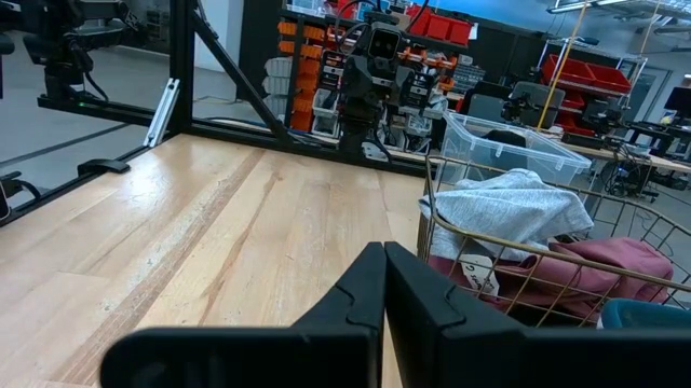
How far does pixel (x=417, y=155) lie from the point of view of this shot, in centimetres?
About 87.4 centimetres.
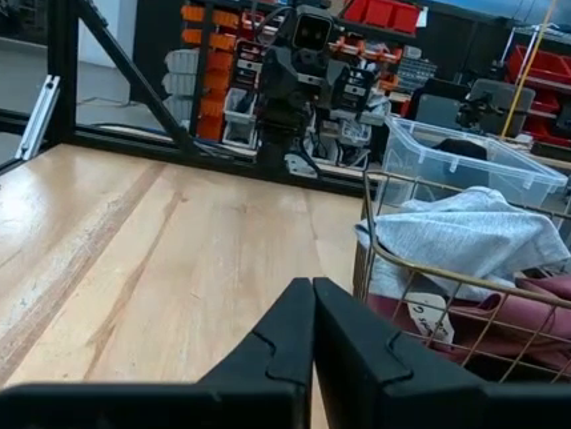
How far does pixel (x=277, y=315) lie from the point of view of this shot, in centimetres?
About 8.2 centimetres.
